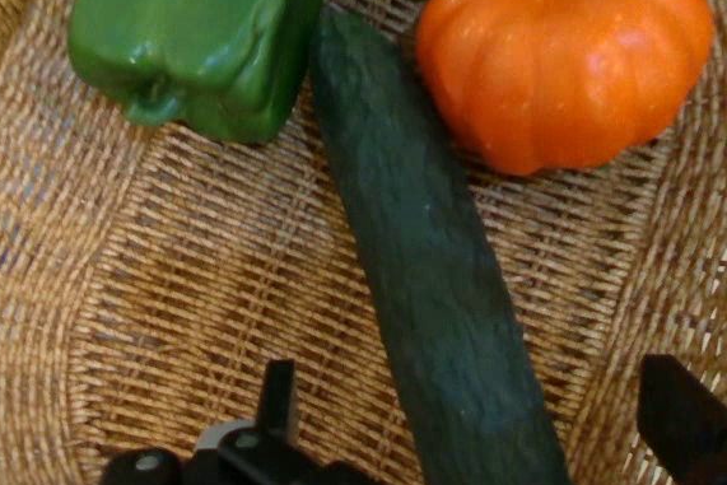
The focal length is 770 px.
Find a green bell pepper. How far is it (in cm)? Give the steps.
Position in the image: (199, 32)
Opposite edges: (68, 43), (308, 43)
Size in the image = 308 - 68 = 240 px
Physical size ≈ 7.9 cm
Distance = focal length · physical size / size in the image = 770 · 7.9 / 240 = 25.3 cm
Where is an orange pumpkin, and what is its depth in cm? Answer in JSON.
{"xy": [568, 50], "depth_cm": 21.6}
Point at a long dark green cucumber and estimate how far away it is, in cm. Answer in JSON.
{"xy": [434, 274], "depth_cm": 22.2}
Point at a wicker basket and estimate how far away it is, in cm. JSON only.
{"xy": [28, 326], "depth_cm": 26.9}
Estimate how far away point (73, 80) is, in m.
0.276
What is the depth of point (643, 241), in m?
0.265
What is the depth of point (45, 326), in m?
0.272
